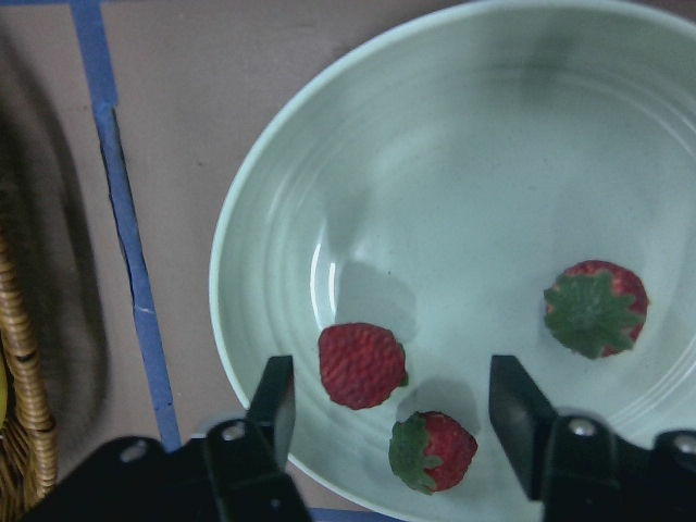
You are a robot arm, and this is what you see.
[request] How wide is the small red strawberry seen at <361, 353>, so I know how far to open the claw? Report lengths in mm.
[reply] ~31 mm
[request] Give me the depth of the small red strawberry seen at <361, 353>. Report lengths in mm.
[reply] ~181 mm
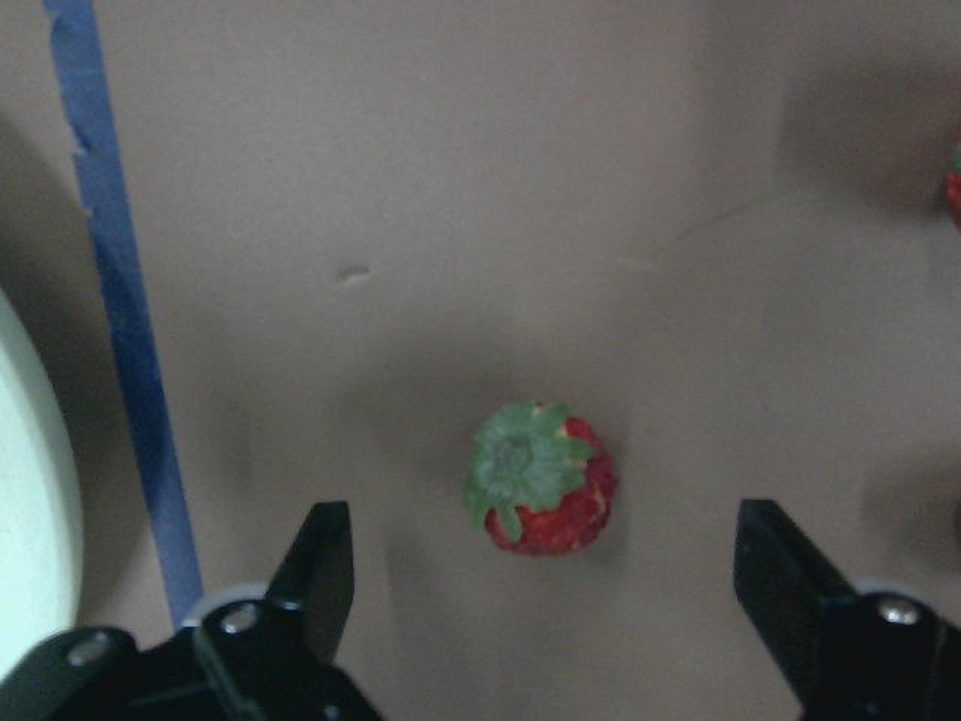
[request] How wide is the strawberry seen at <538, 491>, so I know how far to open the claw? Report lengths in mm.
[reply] ~30 mm
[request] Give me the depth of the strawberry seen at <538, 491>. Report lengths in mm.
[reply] ~142 mm
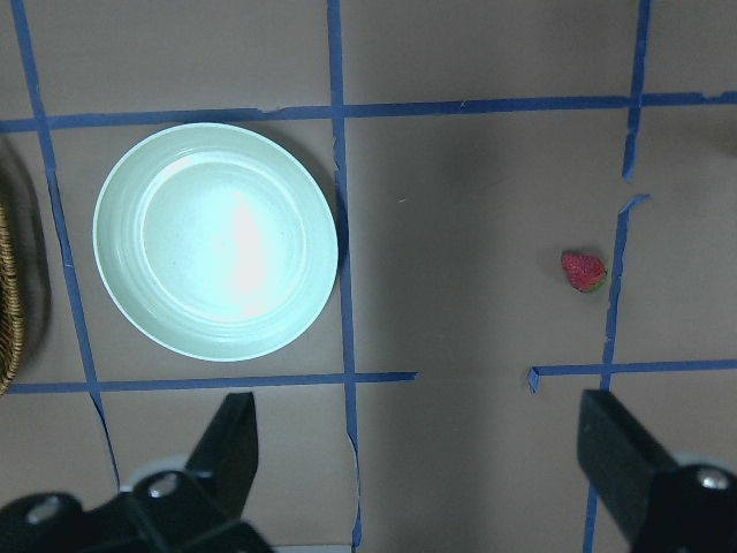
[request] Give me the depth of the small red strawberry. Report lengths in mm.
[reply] ~450 mm
